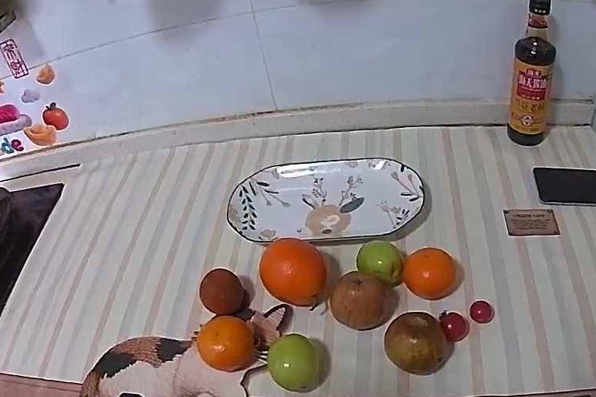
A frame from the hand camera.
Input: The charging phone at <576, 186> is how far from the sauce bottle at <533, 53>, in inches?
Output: Roughly 8.1 inches.
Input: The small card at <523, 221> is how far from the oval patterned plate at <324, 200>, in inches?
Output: Roughly 11.0 inches.
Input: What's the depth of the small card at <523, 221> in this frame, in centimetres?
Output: Roughly 63.0 centimetres.
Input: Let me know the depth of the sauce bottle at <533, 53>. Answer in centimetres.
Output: Roughly 61.3 centimetres from the viewpoint.
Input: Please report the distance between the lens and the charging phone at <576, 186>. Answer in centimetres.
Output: 65.5 centimetres or so.
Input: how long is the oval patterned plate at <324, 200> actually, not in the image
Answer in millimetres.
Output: My estimate is 277 millimetres.
